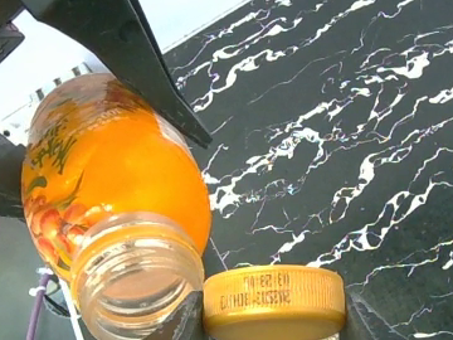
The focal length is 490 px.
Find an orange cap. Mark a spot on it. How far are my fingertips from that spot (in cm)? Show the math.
Where the fingertips would meet: at (277, 304), depth ≈ 14.9 cm
Orange cap: at (273, 305), depth ≈ 12.1 cm
Ahead = object depth - fingertip depth = 12.1 - 14.9 = -2.8 cm
Right of the fingertips ≈ -0.1 cm
Down from the fingertips ≈ -0.3 cm
Straight-line distance = √(ahead² + right² + down²) = √((-2.8)² + (-0.1)² + (-0.3)²) = 2.8 cm
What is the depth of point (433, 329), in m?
0.43
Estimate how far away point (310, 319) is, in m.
0.12
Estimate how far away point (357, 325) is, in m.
0.12
